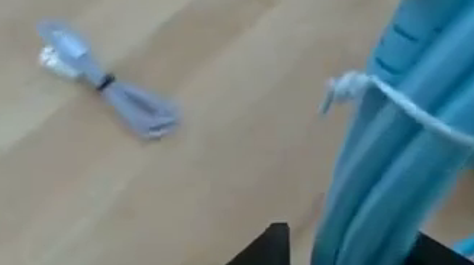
The plug seen at (103, 86) stays put; to reach it, must the coil seen at (345, 246) move farther from the camera or closer to it?
=> farther
The coil seen at (345, 246) stays where it is. Does the plug seen at (103, 86) need to move up or down in the image to get there?
=> down
Moving the plug seen at (103, 86) horizontally to reach the coil seen at (345, 246): right or left?
=> right
